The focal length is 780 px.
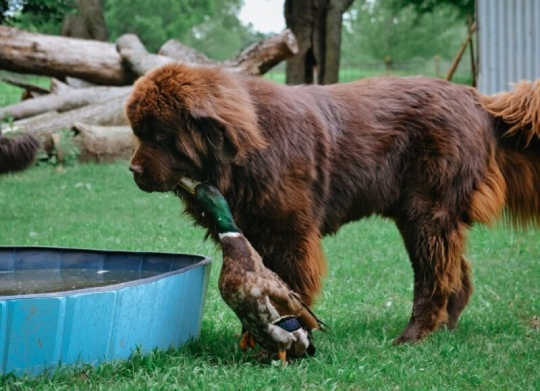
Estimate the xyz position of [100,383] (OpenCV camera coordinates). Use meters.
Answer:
(-0.87, 0.96, 3.97)

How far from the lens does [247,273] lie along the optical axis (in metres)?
4.33

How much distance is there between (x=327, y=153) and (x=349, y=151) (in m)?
0.19

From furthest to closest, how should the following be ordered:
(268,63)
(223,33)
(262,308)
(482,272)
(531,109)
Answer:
(223,33) → (268,63) → (482,272) → (531,109) → (262,308)

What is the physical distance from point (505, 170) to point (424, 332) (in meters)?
1.25

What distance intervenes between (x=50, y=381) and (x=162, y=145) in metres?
1.48

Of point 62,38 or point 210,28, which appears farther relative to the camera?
point 210,28

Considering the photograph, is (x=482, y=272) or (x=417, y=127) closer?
(x=417, y=127)

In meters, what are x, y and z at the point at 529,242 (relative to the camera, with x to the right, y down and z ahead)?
(2.95, 0.53, 8.83)

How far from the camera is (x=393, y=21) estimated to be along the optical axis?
45.8 meters

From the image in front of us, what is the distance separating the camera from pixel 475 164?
17.0 ft

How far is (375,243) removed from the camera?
8.71 m

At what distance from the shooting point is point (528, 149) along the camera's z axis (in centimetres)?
538

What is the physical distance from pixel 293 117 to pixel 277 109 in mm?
123

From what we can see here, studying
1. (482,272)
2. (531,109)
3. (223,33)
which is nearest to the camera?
(531,109)

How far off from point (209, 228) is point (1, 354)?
1.47 meters

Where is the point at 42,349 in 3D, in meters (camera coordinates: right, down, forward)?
(-1.14, 0.77, 3.90)

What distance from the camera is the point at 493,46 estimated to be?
44.8 feet

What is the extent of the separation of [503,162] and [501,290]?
179cm

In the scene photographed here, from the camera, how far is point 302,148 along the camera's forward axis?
486cm

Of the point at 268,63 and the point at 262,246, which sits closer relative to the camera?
the point at 262,246

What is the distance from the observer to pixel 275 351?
448 cm

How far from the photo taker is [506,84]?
44.1 feet
